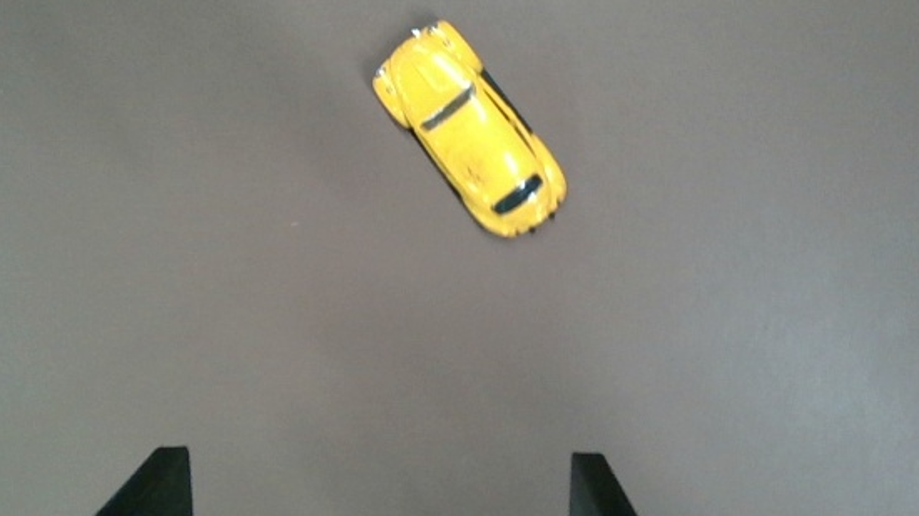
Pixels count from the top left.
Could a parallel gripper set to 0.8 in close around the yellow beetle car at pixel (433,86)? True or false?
False.
